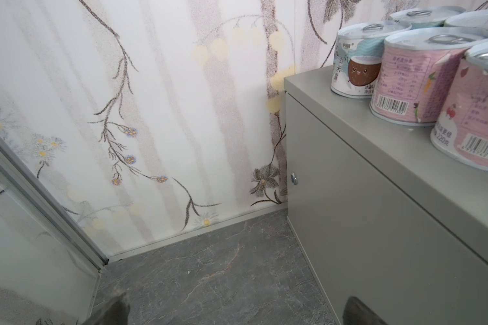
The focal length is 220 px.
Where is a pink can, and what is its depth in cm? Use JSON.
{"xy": [422, 55], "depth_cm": 17.7}
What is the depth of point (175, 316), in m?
0.456
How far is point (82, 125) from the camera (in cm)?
42.7
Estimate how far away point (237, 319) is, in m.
0.432
